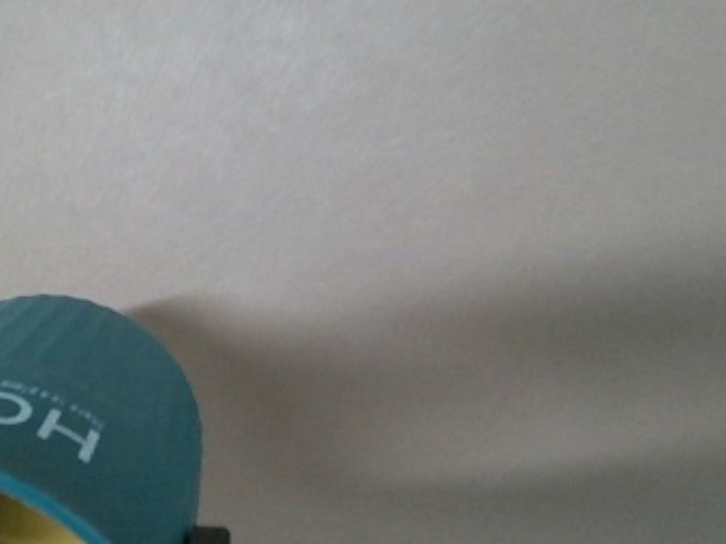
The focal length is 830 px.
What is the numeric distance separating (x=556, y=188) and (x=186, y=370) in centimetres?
11.9

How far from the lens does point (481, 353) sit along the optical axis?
241 mm

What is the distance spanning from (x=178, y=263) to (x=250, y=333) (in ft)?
0.100

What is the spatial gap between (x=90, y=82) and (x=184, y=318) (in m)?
0.077

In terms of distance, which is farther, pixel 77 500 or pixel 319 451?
pixel 319 451

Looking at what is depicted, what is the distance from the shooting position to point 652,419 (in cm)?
24.0

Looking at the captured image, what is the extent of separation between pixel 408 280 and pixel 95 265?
0.095 meters

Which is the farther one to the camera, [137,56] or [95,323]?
[137,56]

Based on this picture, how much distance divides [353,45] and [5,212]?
0.119 meters

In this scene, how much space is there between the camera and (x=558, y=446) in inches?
9.58

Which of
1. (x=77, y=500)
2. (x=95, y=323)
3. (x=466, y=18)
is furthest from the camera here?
(x=466, y=18)

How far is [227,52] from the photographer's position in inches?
9.31

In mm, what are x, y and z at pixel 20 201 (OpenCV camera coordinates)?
(-107, -22, 246)

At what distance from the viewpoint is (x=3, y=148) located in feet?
0.803

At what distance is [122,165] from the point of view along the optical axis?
9.55 inches

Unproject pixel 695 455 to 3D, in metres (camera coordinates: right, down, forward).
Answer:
(0.090, 0.050, 0.241)

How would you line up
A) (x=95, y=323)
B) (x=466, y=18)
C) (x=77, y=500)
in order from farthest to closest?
(x=466, y=18) > (x=95, y=323) > (x=77, y=500)

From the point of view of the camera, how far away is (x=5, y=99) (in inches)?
9.57

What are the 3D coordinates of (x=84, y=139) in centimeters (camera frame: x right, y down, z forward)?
(-8.5, -4.0, 24.2)

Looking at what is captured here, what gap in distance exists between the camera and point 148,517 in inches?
5.08

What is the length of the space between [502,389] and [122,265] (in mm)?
118

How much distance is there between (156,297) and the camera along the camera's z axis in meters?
0.246

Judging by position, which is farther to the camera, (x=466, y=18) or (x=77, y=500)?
(x=466, y=18)
